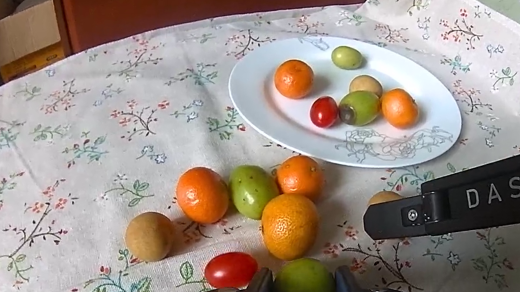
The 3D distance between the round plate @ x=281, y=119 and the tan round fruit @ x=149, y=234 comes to 136 mm.
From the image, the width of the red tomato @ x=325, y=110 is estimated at 21 mm.
